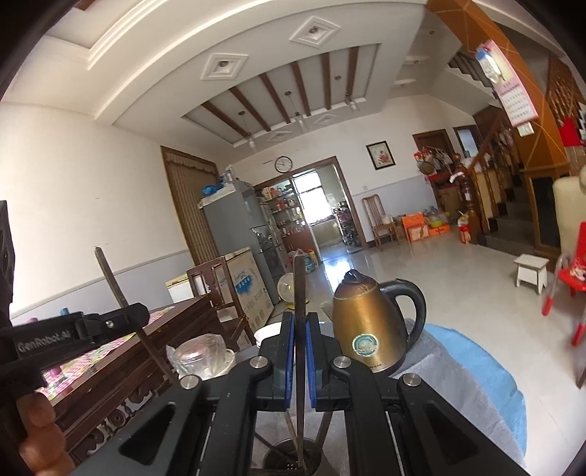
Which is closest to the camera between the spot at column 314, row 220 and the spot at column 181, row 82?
The spot at column 181, row 82 is nearer the lens.
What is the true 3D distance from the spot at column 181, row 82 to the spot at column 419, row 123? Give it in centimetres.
Looks like 463 cm.
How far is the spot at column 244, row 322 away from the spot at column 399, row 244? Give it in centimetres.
Straight line: 335 cm.
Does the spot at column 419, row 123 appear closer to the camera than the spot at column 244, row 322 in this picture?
no
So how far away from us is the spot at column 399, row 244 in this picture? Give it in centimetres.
Maybe 390 cm.
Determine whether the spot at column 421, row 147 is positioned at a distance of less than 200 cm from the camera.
no
